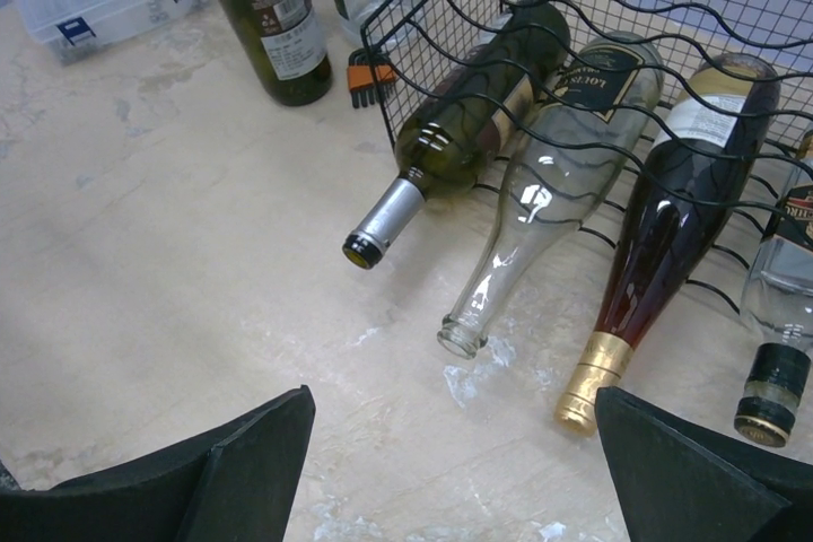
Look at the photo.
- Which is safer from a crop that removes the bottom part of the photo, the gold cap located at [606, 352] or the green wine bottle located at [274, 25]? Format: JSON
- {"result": "the green wine bottle"}
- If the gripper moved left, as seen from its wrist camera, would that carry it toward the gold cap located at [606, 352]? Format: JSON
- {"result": "no"}
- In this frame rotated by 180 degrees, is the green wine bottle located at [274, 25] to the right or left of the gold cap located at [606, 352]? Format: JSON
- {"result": "right"}
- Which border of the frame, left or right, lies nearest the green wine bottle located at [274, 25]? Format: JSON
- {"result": "left"}
